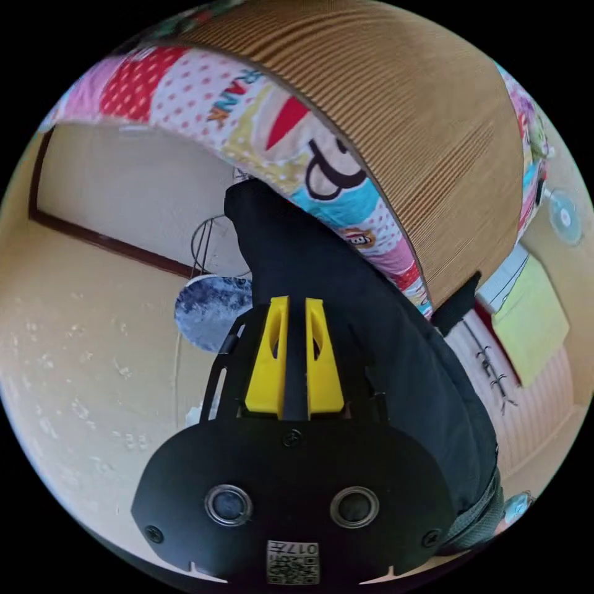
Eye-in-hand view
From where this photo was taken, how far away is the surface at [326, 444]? 4.4 cm
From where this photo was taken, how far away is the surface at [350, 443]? 4.3 cm
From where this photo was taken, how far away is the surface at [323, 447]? 4.3 cm
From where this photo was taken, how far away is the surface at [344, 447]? 4.3 cm
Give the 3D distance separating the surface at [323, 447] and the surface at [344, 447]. 0.7 cm
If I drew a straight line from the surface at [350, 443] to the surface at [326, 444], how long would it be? 0.8 cm
